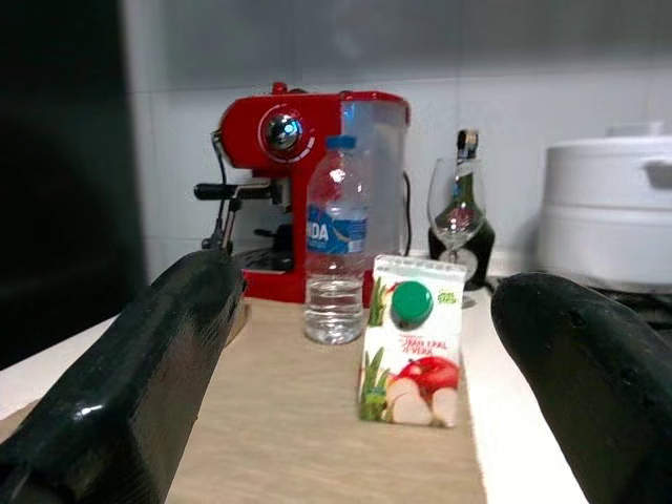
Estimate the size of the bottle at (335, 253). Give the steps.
Actual size ≈ 21.2 cm
Edges: (334, 344), (338, 136)
Size in the image = √((338 − 334)² + (344 − 136)²) = 208 px
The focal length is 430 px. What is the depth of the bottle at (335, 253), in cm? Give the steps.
Depth = focal length × actual size ÷ size in the image = 430 × 21.2 ÷ 208 = 43.8 cm
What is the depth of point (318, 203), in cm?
41.6
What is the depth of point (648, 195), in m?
0.435
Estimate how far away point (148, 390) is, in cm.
6.1
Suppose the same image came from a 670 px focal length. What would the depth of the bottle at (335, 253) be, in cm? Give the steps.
Depth = focal length × actual size ÷ size in the image = 670 × 21.2 ÷ 208 = 68.3 cm
